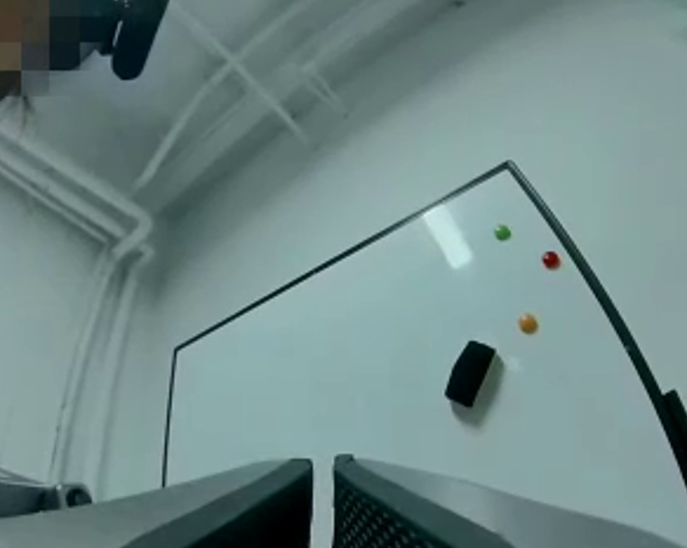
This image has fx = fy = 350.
### Depth of the spot at pixel (97, 146) from the viewer?
[a] 3.5 metres
[b] 2.0 metres
b

### Range to the spot at pixel (97, 149)?
[a] 6.1 metres
[b] 4.2 metres
[c] 2.0 metres
[d] 2.9 metres
c

### Which sits closer to the camera, the spot at pixel (558, 316) or the spot at pixel (210, 248), in this frame?
[a] the spot at pixel (210, 248)
[b] the spot at pixel (558, 316)
b

### Where along the depth axis is the spot at pixel (114, 281), counting from the camera?
[a] 3.0 metres
[b] 1.9 metres
[c] 4.8 metres
b

### How far is the spot at pixel (608, 476) from me, looking through this camera?
[a] 1.9 metres
[b] 0.4 metres
[c] 4.2 metres
[d] 0.9 metres
b

### Camera-to-spot at pixel (257, 229) range?
[a] 1.0 metres
[b] 1.9 metres
[c] 0.6 metres
b

